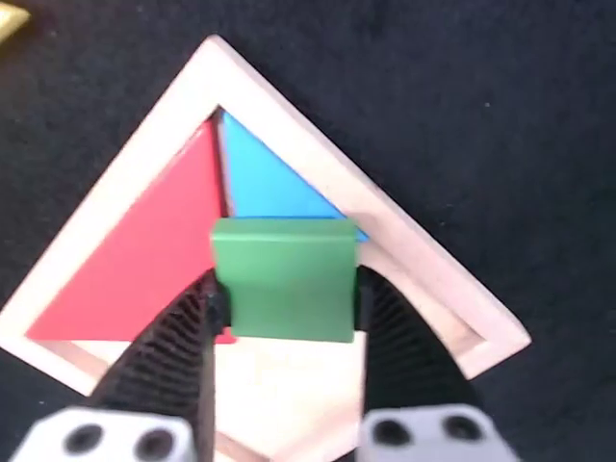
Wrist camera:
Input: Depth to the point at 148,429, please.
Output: It's roughly 3 inches from the lens.
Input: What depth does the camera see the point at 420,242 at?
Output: It's about 5 inches away.
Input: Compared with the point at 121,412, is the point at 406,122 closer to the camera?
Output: nope
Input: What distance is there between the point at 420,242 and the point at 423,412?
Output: The distance is about 2 inches.
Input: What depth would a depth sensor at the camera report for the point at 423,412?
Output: Approximately 3 inches.
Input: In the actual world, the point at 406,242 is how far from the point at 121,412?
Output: Straight line: 3 inches.
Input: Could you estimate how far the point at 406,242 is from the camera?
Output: Maybe 5 inches.
